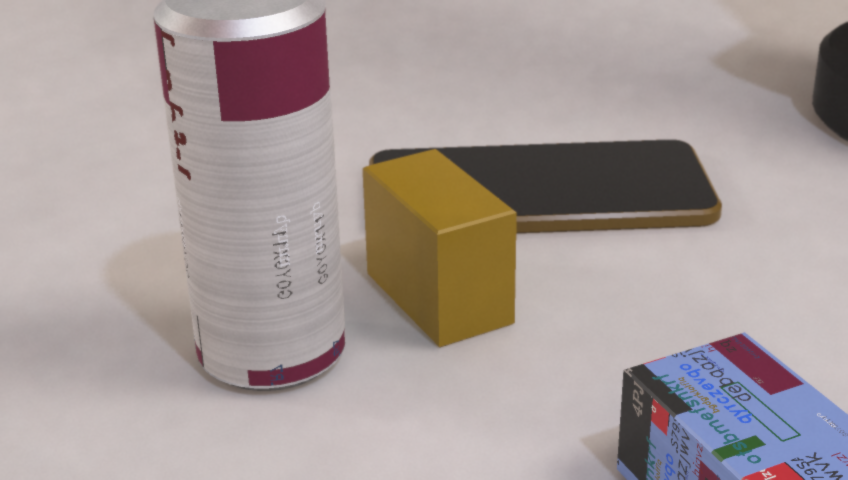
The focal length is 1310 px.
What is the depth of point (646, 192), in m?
0.556
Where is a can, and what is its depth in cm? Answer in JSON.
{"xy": [255, 185], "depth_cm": 40.8}
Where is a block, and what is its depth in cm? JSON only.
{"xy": [440, 246], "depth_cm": 45.1}
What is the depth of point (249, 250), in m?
0.419
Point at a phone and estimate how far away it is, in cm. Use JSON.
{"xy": [590, 183], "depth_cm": 56.4}
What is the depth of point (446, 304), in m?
0.463
